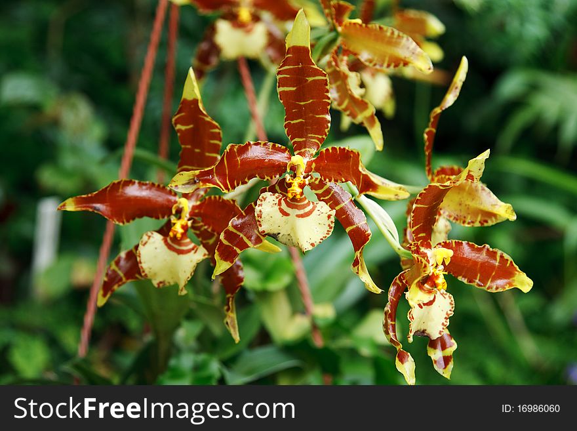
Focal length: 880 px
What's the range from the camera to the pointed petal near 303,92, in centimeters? ~37.3 centimeters.
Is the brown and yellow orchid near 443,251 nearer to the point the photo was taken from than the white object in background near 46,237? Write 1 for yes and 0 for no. 1
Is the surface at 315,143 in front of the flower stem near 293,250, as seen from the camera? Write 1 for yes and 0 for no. 1
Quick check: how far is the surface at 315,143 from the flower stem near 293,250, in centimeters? ~11.1 centimeters.
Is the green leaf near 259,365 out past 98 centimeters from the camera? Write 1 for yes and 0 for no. 0
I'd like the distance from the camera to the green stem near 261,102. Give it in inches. ~19.7 inches.
